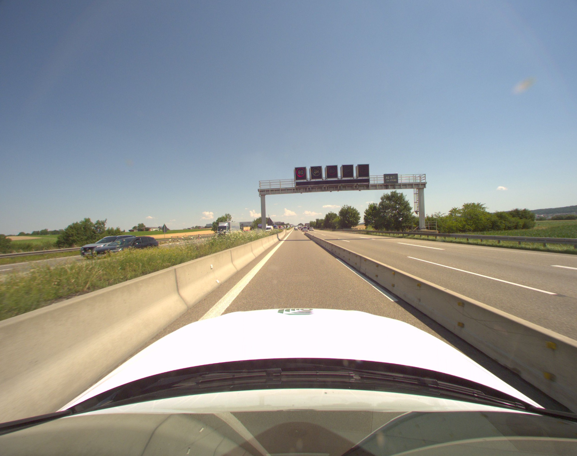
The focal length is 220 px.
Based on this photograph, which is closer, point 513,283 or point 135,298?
point 135,298

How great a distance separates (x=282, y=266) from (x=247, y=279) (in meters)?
2.20

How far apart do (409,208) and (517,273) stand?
5338 cm

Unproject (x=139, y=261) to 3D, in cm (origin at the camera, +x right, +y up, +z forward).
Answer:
(-373, -85, 528)

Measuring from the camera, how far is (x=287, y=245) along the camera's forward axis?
1854 cm

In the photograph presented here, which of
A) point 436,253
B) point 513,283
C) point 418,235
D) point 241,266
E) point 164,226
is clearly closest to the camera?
point 513,283

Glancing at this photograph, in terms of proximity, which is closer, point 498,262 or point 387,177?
point 498,262

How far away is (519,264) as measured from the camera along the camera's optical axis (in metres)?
8.26

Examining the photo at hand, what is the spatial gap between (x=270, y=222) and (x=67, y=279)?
35.3 metres

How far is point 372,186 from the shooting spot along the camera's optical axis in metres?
26.9

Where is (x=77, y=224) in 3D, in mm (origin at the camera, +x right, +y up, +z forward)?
(-45296, 340, 45452)

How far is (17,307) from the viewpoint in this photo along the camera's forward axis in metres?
2.38

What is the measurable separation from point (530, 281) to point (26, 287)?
1011 centimetres

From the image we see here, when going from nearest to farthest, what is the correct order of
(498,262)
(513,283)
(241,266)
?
(513,283) → (241,266) → (498,262)

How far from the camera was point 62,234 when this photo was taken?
43.4 metres

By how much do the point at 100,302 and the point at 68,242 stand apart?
193 feet

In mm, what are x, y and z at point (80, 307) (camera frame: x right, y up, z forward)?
(-2229, -836, 2263)

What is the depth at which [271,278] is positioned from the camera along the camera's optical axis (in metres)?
6.61

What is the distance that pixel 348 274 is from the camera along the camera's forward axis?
7.06 meters

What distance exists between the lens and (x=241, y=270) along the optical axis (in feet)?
25.5

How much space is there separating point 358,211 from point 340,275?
70807 millimetres

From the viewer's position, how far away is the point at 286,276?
22.1 ft

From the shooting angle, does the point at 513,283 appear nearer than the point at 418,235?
Yes
